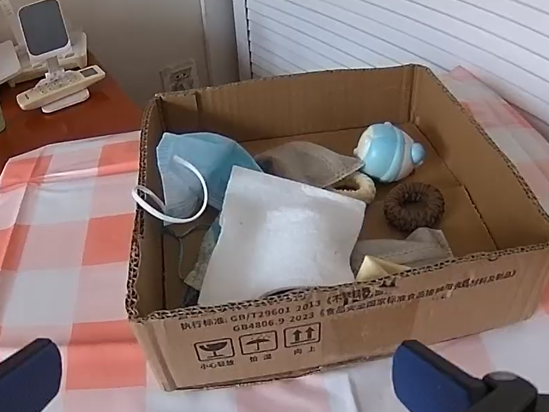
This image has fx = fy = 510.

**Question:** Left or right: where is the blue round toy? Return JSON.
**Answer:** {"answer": "right"}

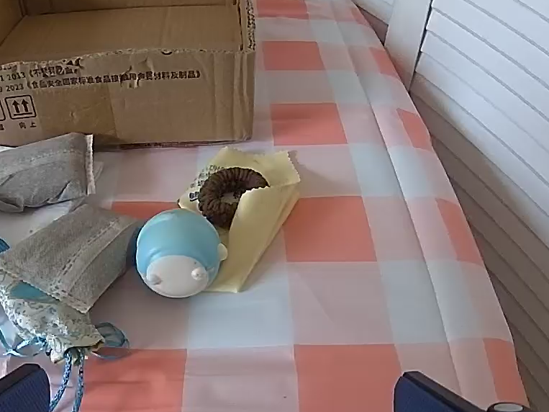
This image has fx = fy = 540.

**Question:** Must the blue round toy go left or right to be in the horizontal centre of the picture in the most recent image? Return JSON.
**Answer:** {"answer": "right"}

